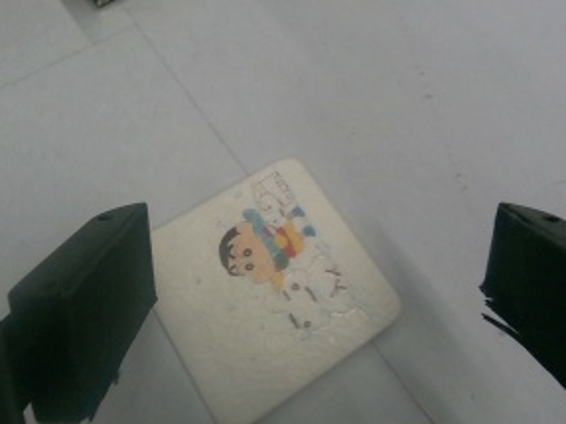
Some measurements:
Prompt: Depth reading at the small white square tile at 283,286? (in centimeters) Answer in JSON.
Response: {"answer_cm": 11.9}

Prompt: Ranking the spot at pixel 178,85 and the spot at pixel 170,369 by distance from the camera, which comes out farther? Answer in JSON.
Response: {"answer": "spot at pixel 178,85"}

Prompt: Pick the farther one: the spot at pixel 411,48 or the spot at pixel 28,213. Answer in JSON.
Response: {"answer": "spot at pixel 411,48"}

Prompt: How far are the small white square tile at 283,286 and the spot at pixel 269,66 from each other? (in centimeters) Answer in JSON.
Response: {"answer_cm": 7.8}

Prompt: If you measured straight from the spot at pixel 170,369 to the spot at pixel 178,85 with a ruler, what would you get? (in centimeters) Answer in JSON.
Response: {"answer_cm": 9.0}

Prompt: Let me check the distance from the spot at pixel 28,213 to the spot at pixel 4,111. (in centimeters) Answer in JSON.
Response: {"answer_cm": 3.8}

